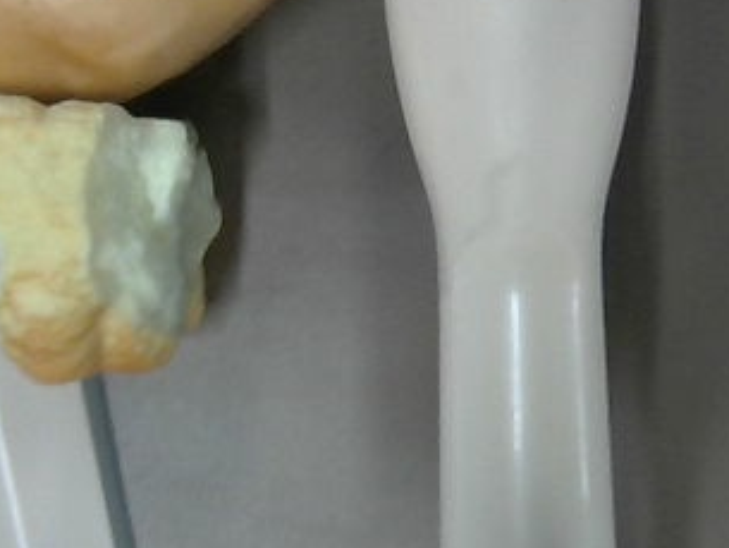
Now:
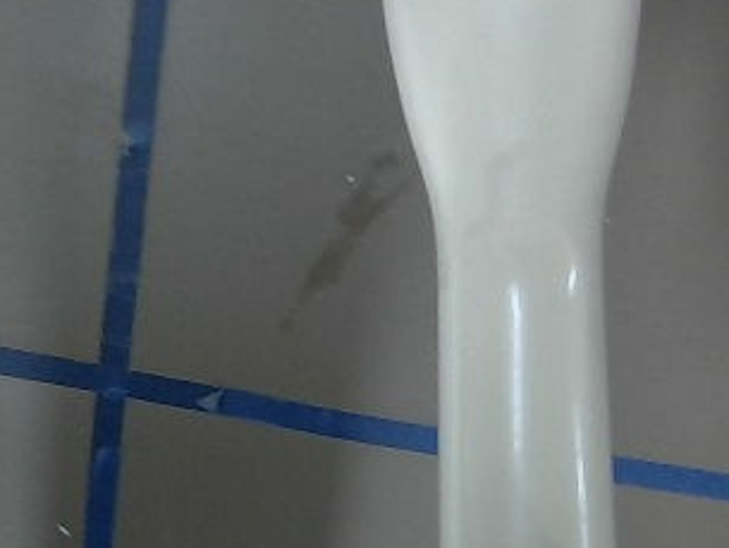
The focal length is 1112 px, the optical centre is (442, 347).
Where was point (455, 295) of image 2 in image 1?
moved
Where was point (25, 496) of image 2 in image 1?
out of view
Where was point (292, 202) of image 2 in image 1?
out of view
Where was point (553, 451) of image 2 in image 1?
moved
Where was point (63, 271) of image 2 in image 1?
out of view
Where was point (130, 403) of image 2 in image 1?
out of view
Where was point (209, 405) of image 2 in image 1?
out of view
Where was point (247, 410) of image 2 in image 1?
out of view
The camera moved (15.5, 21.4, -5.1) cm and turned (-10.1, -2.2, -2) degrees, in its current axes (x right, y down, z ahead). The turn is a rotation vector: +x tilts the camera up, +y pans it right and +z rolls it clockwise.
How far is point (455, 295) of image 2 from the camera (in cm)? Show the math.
Same point in image 1: it moved, so can't triangulate
Depth by eye: about 15.2 cm
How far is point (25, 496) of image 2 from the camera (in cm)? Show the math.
Same point in image 1: out of view, so can't triangulate
Depth by eye: about 37.2 cm
